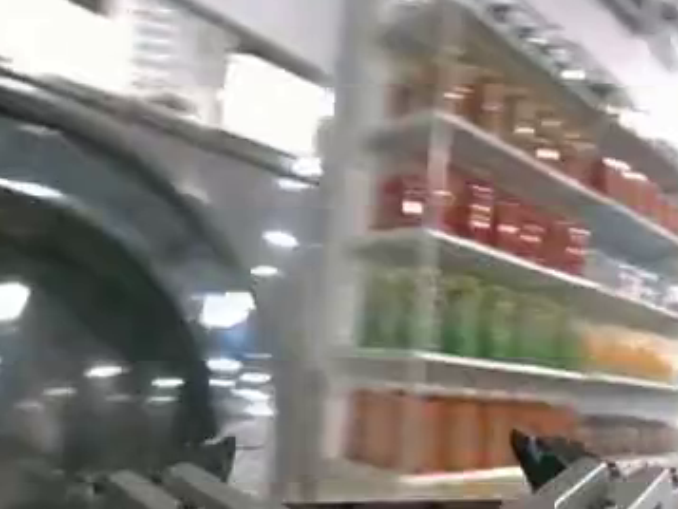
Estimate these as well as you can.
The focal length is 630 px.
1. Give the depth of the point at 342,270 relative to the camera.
1.868 meters
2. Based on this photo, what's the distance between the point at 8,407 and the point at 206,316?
0.193 meters
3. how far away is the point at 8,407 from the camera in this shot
0.506 meters
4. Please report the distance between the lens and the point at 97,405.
0.555 meters
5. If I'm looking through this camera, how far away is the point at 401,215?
1.816 meters
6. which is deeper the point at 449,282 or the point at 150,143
the point at 449,282
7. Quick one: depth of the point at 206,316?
0.627 meters
